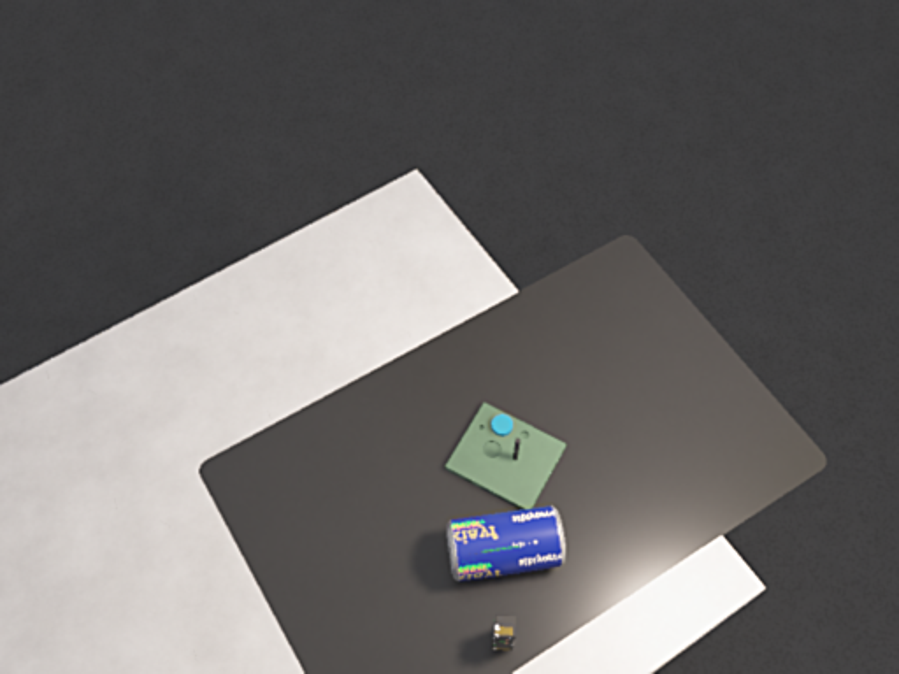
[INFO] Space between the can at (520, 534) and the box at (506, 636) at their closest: 4.9 cm
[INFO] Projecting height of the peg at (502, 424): 0.9 cm
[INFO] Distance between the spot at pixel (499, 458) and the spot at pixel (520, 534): 12.4 cm
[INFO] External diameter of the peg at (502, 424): 2.5 cm
